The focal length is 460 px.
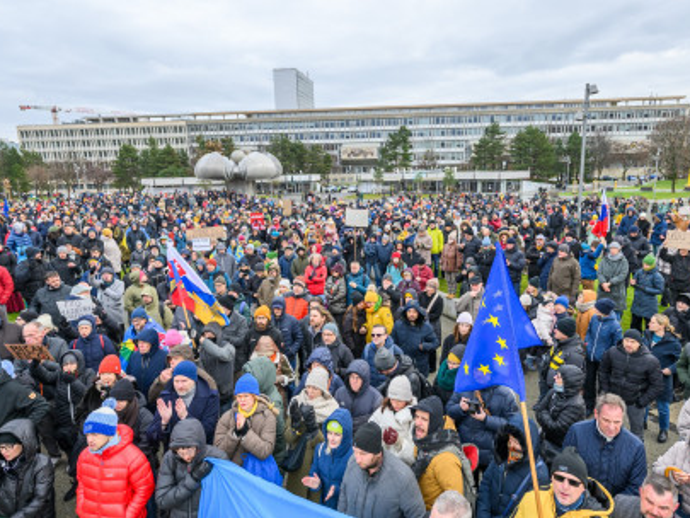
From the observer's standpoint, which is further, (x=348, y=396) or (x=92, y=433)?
(x=348, y=396)

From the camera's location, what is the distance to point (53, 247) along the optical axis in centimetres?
1566

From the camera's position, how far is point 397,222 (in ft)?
64.1

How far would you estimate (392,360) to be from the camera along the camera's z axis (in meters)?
5.36

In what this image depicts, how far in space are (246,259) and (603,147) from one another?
6927cm

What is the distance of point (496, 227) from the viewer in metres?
15.4

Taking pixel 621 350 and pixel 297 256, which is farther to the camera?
pixel 297 256

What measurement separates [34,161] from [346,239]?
85560 millimetres

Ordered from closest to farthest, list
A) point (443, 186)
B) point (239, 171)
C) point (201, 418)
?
point (201, 418)
point (239, 171)
point (443, 186)

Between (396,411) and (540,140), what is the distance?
63.3 meters

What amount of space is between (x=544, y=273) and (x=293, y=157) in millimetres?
63721

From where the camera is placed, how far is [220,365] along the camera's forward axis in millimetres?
5896

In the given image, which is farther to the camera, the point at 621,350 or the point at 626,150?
the point at 626,150

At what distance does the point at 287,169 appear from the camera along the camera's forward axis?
73.0m

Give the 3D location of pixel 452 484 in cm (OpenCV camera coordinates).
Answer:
(88, 182, 371)

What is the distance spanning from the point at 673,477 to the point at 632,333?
2.10 meters

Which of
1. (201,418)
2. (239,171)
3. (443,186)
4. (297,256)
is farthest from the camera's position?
(443,186)

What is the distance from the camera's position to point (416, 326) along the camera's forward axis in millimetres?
7078

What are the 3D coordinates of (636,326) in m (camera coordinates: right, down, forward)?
(5.97, 1.37, 8.99)

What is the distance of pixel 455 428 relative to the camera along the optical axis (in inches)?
181

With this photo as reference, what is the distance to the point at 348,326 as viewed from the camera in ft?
26.5

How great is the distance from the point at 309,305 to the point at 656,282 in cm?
610

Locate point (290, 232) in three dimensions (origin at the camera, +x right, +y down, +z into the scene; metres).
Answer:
(-1.97, -1.02, 17.91)
